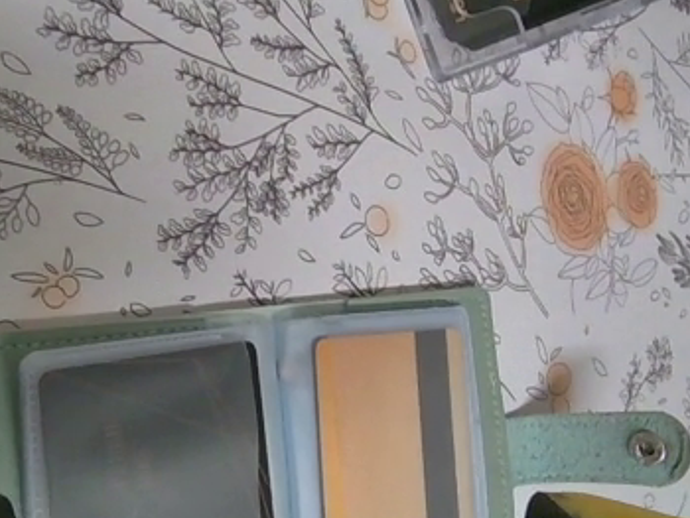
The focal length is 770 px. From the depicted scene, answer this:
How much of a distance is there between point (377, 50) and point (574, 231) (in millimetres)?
104

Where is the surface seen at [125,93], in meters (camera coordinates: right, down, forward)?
(-0.051, -0.039, 0.175)

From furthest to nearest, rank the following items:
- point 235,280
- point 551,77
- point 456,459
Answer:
1. point 551,77
2. point 456,459
3. point 235,280

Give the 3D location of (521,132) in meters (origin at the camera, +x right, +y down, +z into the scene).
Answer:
(0.059, -0.043, 0.270)

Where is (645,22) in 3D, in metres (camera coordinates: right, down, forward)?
(0.123, -0.098, 0.330)

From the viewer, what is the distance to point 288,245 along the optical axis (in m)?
0.202

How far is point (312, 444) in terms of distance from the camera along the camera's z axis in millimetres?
189

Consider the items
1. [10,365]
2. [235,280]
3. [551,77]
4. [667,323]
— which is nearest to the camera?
[10,365]

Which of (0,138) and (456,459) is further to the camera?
(456,459)

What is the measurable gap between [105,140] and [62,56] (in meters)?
0.021

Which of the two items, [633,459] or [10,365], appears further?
[633,459]

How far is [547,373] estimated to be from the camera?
0.875 ft

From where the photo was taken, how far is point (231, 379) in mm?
175

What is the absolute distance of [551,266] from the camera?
0.895 ft

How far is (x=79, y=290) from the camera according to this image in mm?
164

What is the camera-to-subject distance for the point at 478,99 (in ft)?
0.842

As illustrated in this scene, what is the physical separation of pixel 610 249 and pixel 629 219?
1.8 centimetres

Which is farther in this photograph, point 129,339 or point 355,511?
point 355,511

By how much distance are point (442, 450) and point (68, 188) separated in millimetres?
124

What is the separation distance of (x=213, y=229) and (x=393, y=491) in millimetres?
84

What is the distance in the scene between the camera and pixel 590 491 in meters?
0.278

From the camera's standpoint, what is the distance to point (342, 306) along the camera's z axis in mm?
208

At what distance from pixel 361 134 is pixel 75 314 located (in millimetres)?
99
